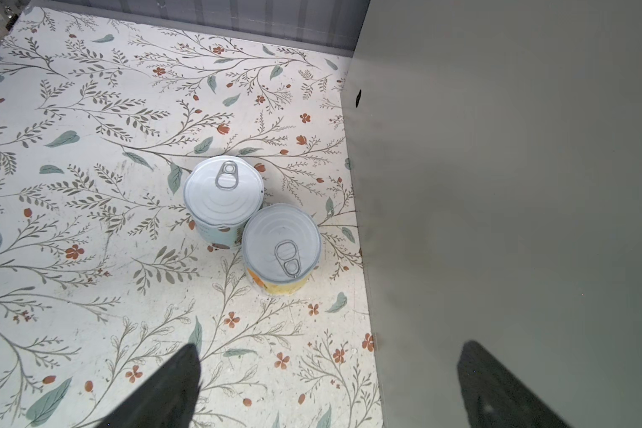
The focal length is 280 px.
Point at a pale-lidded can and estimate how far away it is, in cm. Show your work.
Pixel: (224, 187)
Endpoints: (186, 179), (250, 216)
Span in pixels = √((250 - 186)² + (216 - 179)²) = 74 px
Actual span ≈ 7.1 cm
Depth = focal length · actual span / span in pixels = 280 · 7.1 / 74 = 26.9 cm
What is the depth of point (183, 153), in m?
0.35
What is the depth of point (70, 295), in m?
0.26
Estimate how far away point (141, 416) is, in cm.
6.6
